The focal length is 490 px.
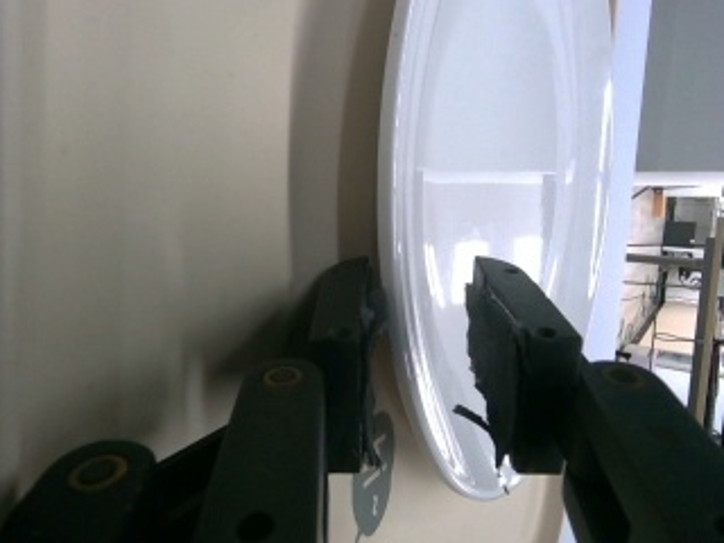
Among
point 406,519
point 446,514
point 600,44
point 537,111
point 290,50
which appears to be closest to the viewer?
point 290,50

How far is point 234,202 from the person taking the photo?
0.229ft

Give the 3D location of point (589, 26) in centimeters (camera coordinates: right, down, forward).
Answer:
(10.3, -11.1, 21.7)

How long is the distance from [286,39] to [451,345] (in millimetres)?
92

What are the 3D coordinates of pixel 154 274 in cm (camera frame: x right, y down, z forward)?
(-2.8, 0.0, 6.8)

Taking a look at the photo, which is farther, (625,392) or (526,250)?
(526,250)

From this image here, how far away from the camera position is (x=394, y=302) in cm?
9.7

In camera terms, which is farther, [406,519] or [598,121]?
[598,121]

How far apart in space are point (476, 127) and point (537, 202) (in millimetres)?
67

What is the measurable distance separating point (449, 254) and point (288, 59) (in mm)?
72

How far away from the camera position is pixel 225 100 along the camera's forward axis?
6.6cm

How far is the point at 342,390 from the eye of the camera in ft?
0.23

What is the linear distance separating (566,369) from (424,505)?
0.282 ft

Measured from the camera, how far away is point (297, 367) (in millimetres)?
66

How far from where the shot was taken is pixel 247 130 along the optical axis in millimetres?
70

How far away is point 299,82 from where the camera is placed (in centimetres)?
7.7

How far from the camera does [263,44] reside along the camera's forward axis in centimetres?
7.0

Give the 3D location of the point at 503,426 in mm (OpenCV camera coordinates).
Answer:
(22, 24, 76)

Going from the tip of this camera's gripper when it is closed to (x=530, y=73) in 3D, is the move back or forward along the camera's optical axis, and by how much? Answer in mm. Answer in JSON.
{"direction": "forward", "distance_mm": 63}

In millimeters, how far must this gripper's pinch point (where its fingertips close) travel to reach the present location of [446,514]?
84

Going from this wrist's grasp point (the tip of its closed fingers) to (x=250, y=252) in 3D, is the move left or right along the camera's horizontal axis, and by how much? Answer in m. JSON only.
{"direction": "left", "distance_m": 0.029}

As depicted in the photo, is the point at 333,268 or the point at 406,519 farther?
the point at 406,519

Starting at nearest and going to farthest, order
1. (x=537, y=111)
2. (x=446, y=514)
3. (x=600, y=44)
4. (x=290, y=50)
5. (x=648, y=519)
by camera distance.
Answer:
(x=648, y=519) → (x=290, y=50) → (x=446, y=514) → (x=537, y=111) → (x=600, y=44)

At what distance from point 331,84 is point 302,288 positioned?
3.5cm

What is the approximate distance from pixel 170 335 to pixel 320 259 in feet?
0.10

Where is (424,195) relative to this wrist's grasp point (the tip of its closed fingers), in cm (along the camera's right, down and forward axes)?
(0.1, -2.4, 0.1)

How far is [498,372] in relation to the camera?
0.08 meters
